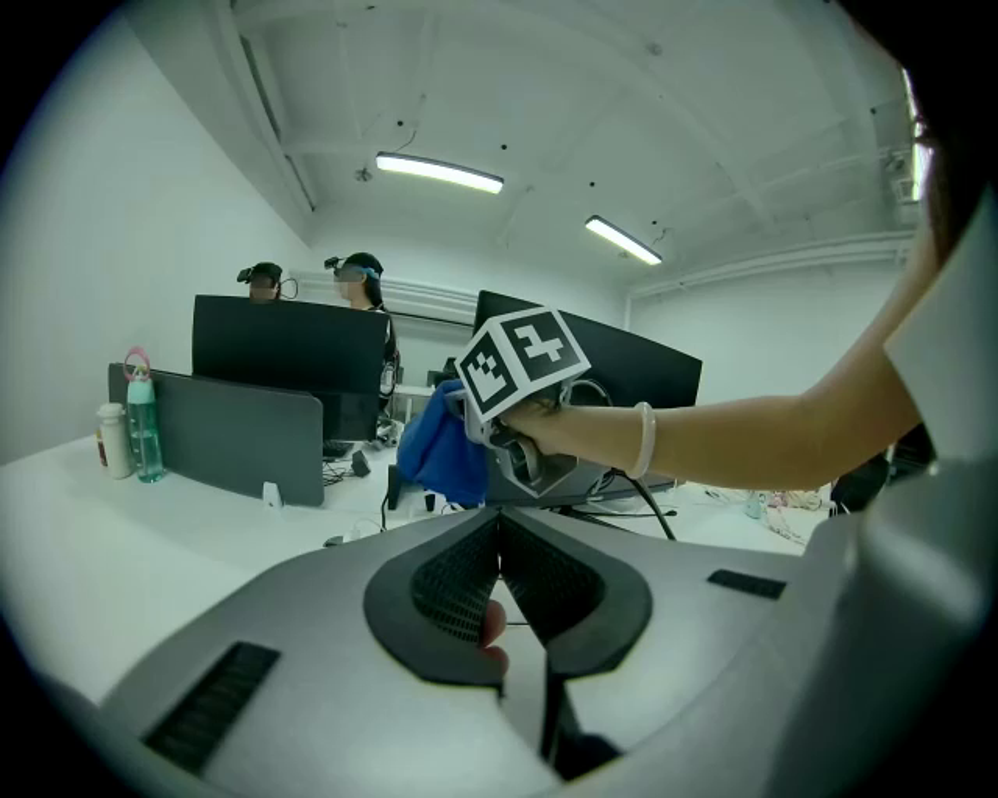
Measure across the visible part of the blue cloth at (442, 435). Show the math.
Real size ≈ 14.4 cm
Endpoints: (442, 384), (442, 494)
Size in pixels = 494 - 384 = 110 px
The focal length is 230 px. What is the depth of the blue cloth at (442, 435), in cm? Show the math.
Depth = focal length · real size / size in pixels = 230 · 14.4 / 110 = 30.1 cm
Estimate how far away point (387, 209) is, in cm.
256.7
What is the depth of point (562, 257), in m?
3.32
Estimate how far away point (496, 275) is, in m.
3.11
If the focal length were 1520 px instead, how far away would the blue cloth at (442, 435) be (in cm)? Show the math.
Depth = focal length · real size / size in pixels = 1520 · 14.4 / 110 = 199.0 cm
